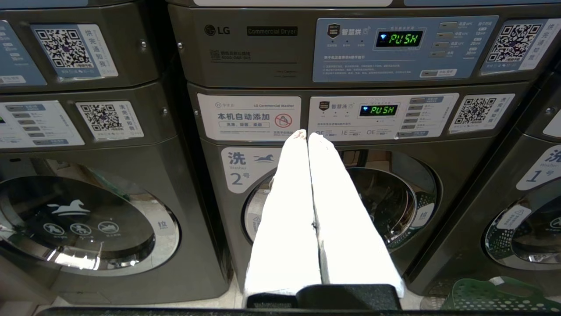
please estimate depth for the spot at (115, 185)
(1) 1.05 m (2) 0.68 m (3) 0.44 m
(2) 0.68 m
Which sits in front relative to the camera, the spot at (168, 182) or the spot at (75, 51)?
(1) the spot at (75, 51) (2) the spot at (168, 182)
(1) the spot at (75, 51)
Which has the lower depth value, the spot at (451, 29) or the spot at (200, 298)?
(1) the spot at (200, 298) (2) the spot at (451, 29)
(2) the spot at (451, 29)
Given 0.93 m, is the spot at (434, 59) nearer the camera than that?
(1) No (2) Yes
(2) Yes
the camera and the spot at (55, 267) more than 0.5 m apart?
(1) No (2) Yes
(2) Yes
How far is the spot at (55, 267) away from the spot at (451, 29)?
(1) 1.21 m (2) 1.93 m
(1) 1.21 m
Using depth, how far is the spot at (168, 182) from the spot at (75, 51)?
(1) 0.15 m (2) 0.33 m
(2) 0.33 m
